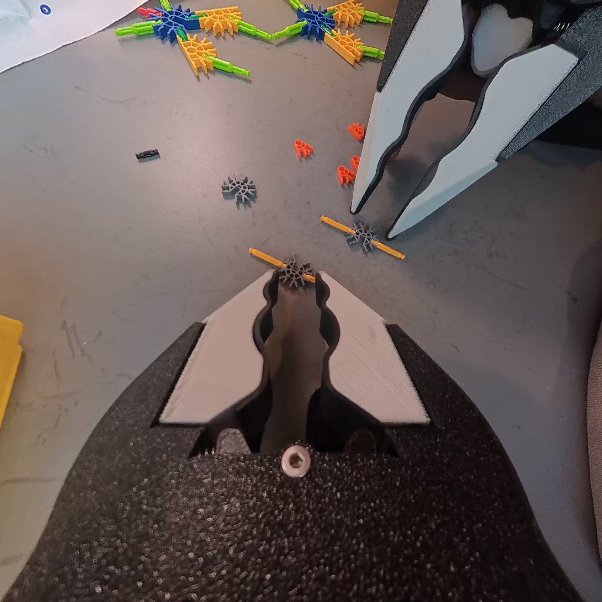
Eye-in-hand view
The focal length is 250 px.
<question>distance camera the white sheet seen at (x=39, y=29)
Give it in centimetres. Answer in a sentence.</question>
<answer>The camera sees the white sheet seen at (x=39, y=29) at a depth of 19.2 centimetres.</answer>
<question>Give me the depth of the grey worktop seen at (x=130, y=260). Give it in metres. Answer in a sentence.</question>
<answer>Relative to the camera, the grey worktop seen at (x=130, y=260) sits at a depth of 0.153 metres.</answer>
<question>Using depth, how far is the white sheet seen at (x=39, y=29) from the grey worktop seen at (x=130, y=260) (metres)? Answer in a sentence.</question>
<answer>The estimated distance from the grey worktop seen at (x=130, y=260) to the white sheet seen at (x=39, y=29) is 0.209 metres.</answer>
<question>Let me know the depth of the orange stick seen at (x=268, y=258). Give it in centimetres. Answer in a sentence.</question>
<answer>The depth of the orange stick seen at (x=268, y=258) is 16.1 centimetres.</answer>
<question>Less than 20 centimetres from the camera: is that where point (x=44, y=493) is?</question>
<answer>yes</answer>
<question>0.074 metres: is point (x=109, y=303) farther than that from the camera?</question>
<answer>yes</answer>
